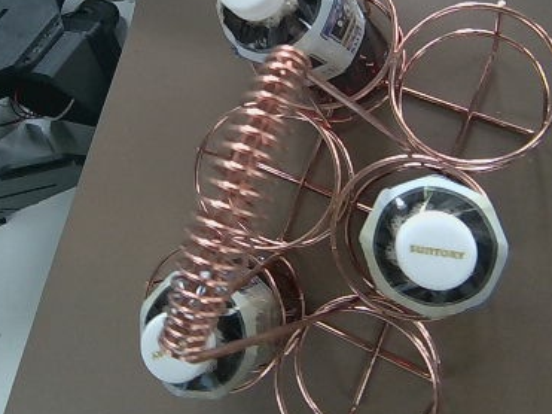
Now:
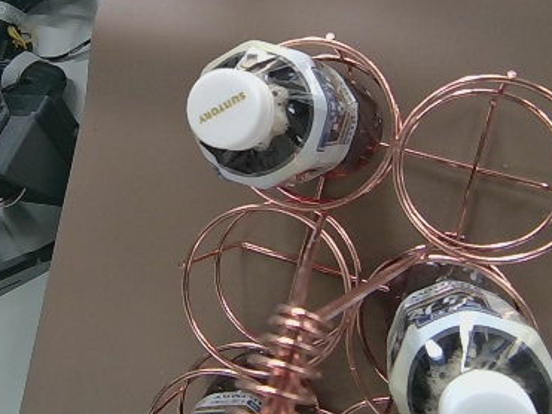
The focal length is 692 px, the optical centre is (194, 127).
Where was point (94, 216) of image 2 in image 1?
[126, 127]
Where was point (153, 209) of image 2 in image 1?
[179, 125]
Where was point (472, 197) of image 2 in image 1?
[466, 139]
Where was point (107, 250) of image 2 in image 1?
[134, 158]
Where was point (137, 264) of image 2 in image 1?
[159, 172]
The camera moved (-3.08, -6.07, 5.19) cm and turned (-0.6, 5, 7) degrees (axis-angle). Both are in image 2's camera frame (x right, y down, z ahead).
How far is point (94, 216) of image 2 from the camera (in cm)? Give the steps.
Match in image 1: (126, 127)
Lens distortion: small
Without the rotation = (126, 127) rotated by (0.6, -5, -7) degrees = (65, 132)
Parallax in y = 132 - 216 = -84 px
Pixels from centre = 132 - 127 = 5 px
Depth = (focal length × move down - pixels from centre × move ahead) / parallax = (692 × (-6.07) - 5 × 5.19) / (-84) = (-4200.44 - 25.95) / (-84) = -4226.39 / (-84) = 50.3 cm
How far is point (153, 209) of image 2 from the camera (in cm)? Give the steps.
Match in image 1: (179, 125)
Lens distortion: small
Without the rotation = (179, 125) rotated by (0.6, -5, -7) degrees = (118, 123)
Parallax in y = 123 - 209 = -86 px
Pixels from centre = 123 - 127 = -4 px
Depth = (focal length × move down - pixels from centre × move ahead) / parallax = (692 × (-6.07) - (-4) × 5.19) / (-86) = (-4200.44 - (-20.76)) / (-86) = -4179.68 / (-86) = 48.6 cm
